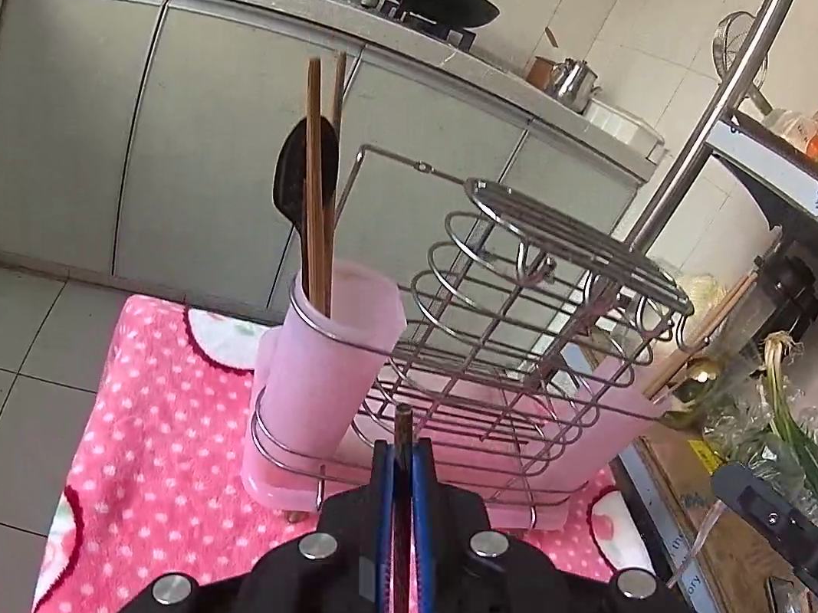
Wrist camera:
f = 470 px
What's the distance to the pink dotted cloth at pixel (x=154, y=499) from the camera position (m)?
0.266 meters from the camera.
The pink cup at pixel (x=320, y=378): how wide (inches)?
Close to 2.2 inches.
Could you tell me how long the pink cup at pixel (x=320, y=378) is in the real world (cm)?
It measures roughly 11.7 centimeters.
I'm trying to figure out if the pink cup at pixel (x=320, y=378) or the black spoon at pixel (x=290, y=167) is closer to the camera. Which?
I'd say the black spoon.
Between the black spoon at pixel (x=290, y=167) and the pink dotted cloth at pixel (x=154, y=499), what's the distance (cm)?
About 22.4 centimeters apart.
